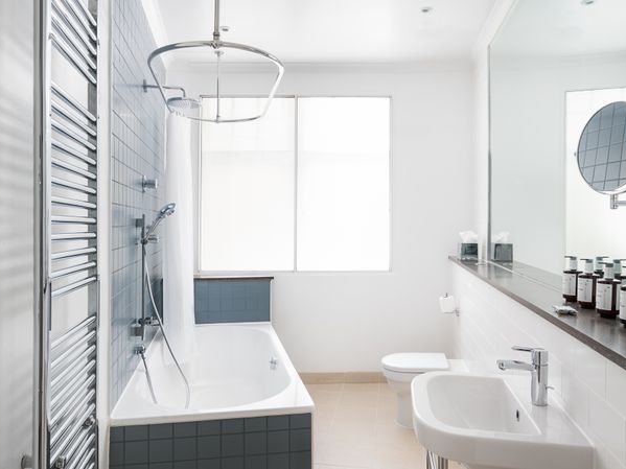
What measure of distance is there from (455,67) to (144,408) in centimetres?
322

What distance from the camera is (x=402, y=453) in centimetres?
277

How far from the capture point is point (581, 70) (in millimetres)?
2034

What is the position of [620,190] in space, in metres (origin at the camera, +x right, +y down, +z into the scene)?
(1.04, -0.15, 1.68)

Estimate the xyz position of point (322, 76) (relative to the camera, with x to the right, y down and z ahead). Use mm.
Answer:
(74, -1224, 3861)

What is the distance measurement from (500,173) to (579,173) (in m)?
1.19

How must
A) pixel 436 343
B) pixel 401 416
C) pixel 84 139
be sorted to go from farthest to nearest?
pixel 436 343 → pixel 401 416 → pixel 84 139

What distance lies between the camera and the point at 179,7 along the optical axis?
2.93 meters

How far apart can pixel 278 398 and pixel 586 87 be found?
178cm

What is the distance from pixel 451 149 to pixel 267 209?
1.52 metres

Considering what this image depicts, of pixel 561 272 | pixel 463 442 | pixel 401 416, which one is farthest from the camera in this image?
pixel 401 416

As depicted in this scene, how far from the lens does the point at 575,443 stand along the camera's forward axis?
1.32m

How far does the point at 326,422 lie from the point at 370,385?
0.75m

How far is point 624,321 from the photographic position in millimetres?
1429

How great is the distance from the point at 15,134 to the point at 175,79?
2.77 m

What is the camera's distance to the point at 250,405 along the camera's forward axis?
2.03 m

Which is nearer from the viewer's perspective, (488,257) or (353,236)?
(488,257)

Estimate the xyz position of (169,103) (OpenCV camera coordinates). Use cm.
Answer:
(-73, -66, 253)

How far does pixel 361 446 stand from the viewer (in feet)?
9.35

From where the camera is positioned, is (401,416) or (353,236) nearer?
(401,416)

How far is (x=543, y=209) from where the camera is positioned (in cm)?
244

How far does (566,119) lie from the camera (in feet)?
7.05

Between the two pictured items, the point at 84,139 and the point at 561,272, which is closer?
the point at 84,139
